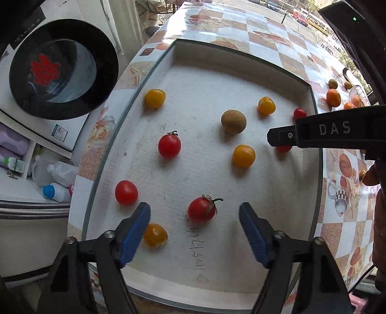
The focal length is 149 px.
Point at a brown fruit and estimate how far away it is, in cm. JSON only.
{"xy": [233, 121], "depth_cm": 13.2}
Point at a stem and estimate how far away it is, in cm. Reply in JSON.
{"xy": [211, 201], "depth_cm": 12.1}
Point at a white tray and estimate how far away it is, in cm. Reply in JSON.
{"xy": [241, 58], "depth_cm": 15.6}
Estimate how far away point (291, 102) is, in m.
0.169
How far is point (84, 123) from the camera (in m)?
0.734
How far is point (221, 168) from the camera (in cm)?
14.1
